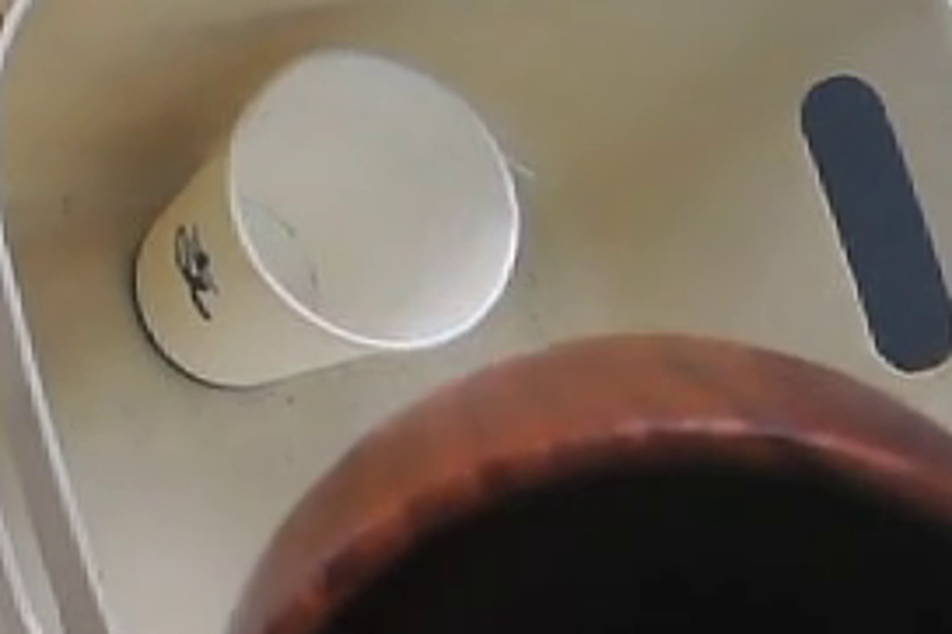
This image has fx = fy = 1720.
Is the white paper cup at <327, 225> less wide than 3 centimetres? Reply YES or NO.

NO

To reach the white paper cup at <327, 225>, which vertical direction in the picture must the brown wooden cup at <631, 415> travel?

up

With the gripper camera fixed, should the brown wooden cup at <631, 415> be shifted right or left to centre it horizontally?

left

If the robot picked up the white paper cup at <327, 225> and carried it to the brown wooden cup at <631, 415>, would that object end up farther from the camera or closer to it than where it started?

closer

